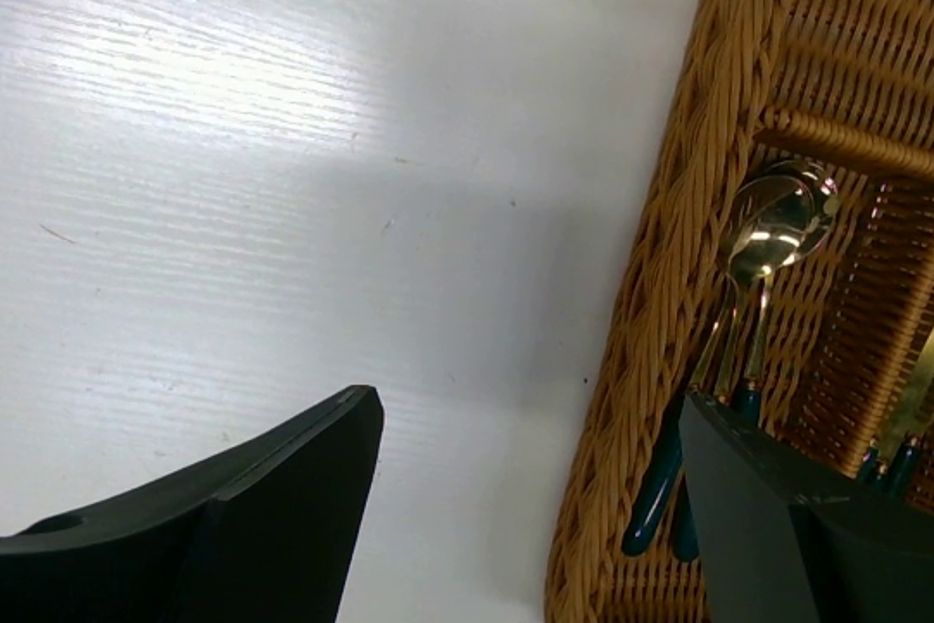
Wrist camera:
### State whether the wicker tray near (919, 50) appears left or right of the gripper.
right

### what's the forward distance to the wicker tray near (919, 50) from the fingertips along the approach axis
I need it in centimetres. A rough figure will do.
roughly 19 centimetres

